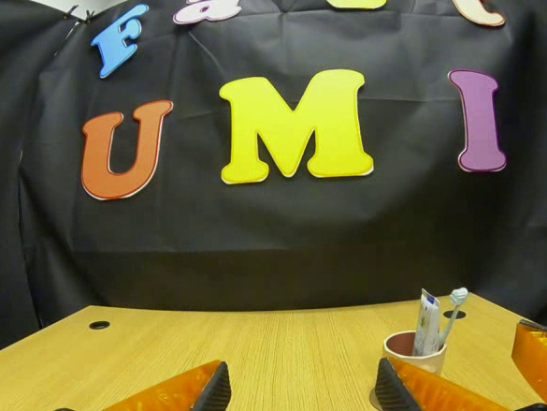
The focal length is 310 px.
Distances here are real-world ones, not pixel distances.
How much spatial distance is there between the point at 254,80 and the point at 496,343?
0.846m

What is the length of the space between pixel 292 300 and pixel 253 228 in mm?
216

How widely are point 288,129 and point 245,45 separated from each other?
316 millimetres

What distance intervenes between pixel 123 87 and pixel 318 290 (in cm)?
82.7

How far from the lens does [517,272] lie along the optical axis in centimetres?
59.3

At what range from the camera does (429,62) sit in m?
0.667

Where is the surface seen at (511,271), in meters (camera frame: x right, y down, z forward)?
(0.641, 0.178, 0.603)

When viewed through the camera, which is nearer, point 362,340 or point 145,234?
point 362,340

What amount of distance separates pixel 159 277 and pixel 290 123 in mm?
522

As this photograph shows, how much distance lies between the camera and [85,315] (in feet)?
2.249

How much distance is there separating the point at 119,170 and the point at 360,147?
0.600 metres

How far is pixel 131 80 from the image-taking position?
2.398 ft

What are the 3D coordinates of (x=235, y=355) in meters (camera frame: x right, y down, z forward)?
(-0.078, 0.312, 0.490)

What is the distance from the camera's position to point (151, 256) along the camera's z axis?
68.7 centimetres

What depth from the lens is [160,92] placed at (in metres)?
0.719

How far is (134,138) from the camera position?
0.711m

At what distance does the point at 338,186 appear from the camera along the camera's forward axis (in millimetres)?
675

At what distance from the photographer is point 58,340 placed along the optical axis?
0.499 m

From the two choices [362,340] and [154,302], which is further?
[154,302]

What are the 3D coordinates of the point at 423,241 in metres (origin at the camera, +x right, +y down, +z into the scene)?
(0.369, 0.092, 0.669)
